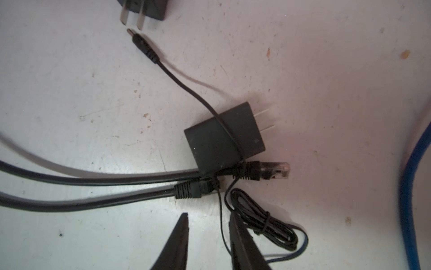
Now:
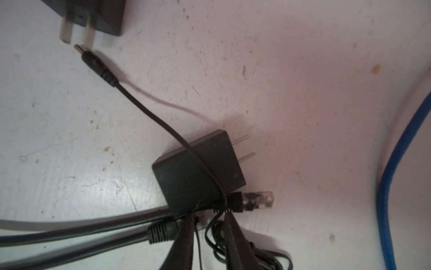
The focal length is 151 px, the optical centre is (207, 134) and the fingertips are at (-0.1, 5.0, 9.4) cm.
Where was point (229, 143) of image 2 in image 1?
[251, 113]
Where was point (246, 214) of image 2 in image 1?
[263, 184]
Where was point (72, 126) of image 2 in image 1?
[120, 94]
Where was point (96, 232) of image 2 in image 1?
[132, 184]
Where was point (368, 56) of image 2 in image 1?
[397, 41]
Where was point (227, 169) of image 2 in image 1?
[248, 135]
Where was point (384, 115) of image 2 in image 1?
[412, 101]
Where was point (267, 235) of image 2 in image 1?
[282, 208]
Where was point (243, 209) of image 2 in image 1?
[260, 177]
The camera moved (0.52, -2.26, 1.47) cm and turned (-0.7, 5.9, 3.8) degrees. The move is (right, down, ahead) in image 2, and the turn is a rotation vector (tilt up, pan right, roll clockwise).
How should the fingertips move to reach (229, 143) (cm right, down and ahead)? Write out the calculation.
Same point in image 1: (251, 113)
Lens distortion: small
With the camera's turn undone = (251, 113) rotated by (0.7, -5.9, -3.8) degrees = (233, 109)
Shift in y = 109 - 143 = -34 px
Pixels from centre = 109 - 134 = -25 px
Depth = (focal length × move down - pixels from centre × move ahead) / shift = (151 × (-2.26) - (-25) × 1.47) / (-34) = (-341.26 - (-36.75)) / (-34) = -304.51 / (-34) = 9.0 cm
Right of the camera = (x - centre x) × depth / focal length = (229 - 207) × 9.0 / 151 = 1.3 cm
Down from the camera = (y - centre y) × depth / focal length = (143 - 134) × 9.0 / 151 = 0.5 cm
From the fingertips = (right, down, depth) - fingertips = (1.3, 0.5, 9.0) - (-0.1, 5.0, 9.4) = (1.4, -4.5, -0.4) cm
If I closed now, would that point be between the fingertips? no
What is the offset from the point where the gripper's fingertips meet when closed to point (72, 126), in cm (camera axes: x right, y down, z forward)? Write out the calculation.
Same point in image 1: (120, 94)
Lens distortion: small, but non-square pixels can throw off triangulation
Estimated depth ≈ 10.4 cm
Right of the camera = (x - centre x) × depth / focal length = (72 - 207) × 10.4 / 151 = -9.3 cm
Down from the camera = (y - centre y) × depth / focal length = (126 - 134) × 10.4 / 151 = -0.6 cm
From the fingertips = (right, down, depth) - fingertips = (-9.3, -0.6, 10.4) - (-0.1, 5.0, 9.4) = (-9.2, -5.6, 1.0) cm
If I closed now, would that point be between the fingertips? no
